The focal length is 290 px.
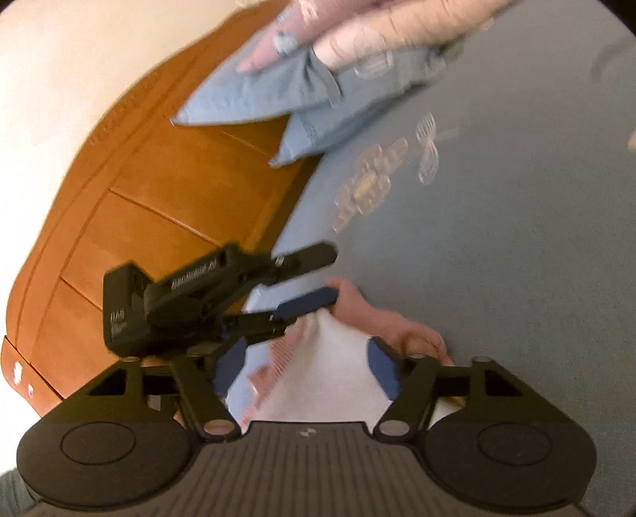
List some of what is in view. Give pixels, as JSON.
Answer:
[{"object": "pink-and-white garment", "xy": [330, 378]}]

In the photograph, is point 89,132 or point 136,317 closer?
point 136,317

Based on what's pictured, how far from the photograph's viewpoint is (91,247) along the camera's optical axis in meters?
0.569

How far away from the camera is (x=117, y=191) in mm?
605

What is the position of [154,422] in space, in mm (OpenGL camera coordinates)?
(-34, -33, -55)

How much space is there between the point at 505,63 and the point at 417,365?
1.167 ft

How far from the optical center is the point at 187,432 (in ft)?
0.178

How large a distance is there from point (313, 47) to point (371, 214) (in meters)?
0.420

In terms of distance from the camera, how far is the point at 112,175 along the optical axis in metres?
0.606

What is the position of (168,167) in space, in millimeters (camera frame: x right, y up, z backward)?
(-343, 266, -645)

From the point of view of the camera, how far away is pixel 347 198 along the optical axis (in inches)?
18.99

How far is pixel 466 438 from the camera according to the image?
1.93 inches

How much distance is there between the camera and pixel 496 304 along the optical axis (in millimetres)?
152

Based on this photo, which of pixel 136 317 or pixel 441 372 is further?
pixel 136 317

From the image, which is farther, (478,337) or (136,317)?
(136,317)

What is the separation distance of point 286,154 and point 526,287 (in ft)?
2.152

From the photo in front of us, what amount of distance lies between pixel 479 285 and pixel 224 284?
6.57 inches

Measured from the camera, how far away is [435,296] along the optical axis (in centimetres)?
20.5
